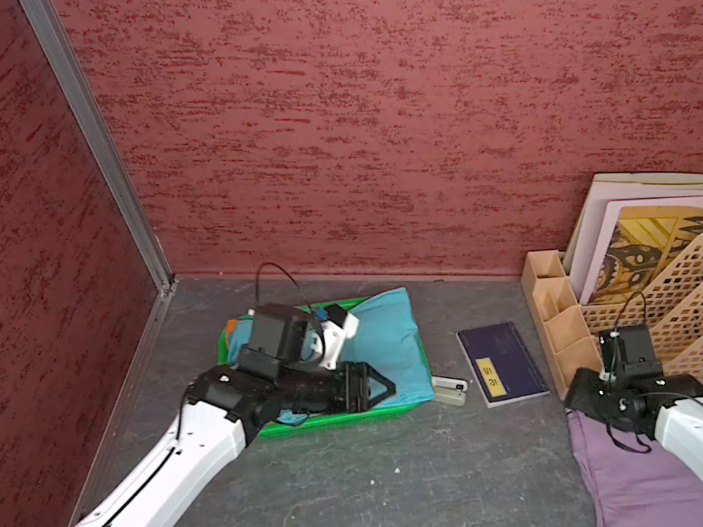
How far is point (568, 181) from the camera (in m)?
1.062
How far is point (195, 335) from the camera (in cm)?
113.0
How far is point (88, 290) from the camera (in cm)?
97.2
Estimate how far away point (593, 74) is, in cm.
89.6
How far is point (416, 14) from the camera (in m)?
0.820
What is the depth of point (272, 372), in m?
0.599
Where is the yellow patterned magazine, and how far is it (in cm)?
(643, 242), 99.6 cm
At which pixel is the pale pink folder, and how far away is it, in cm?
(610, 194), 100.0 cm
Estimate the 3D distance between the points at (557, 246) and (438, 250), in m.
0.263
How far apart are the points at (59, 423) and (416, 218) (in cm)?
76.8
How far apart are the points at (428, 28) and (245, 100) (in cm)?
33.7
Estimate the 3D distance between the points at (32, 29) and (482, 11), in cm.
69.5
